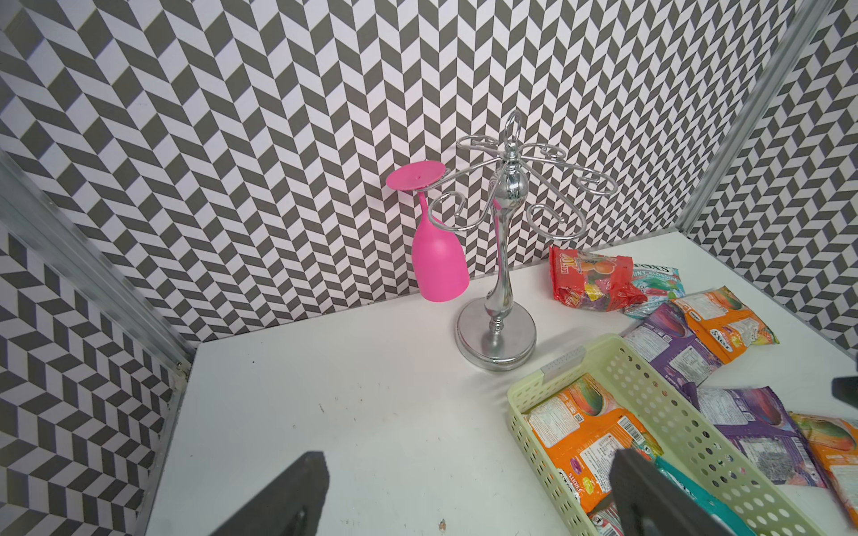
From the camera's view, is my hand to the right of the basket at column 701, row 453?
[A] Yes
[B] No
B
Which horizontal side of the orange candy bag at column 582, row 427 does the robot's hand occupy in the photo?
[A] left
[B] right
A
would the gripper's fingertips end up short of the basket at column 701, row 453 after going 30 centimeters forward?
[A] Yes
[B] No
B
